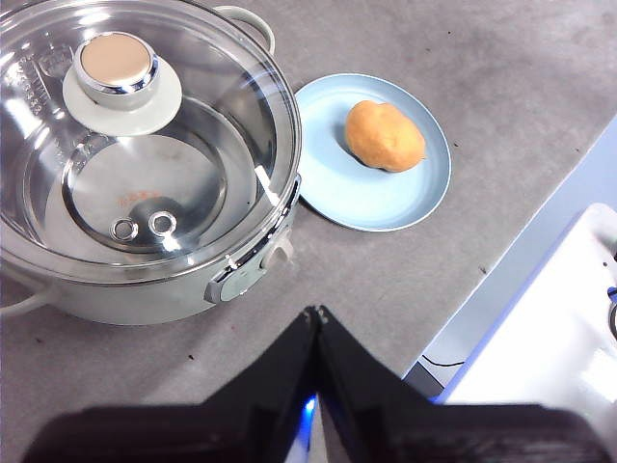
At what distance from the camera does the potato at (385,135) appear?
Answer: 46.0 cm
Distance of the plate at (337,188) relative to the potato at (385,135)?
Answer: 7.5 cm
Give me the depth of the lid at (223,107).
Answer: 40.9 cm
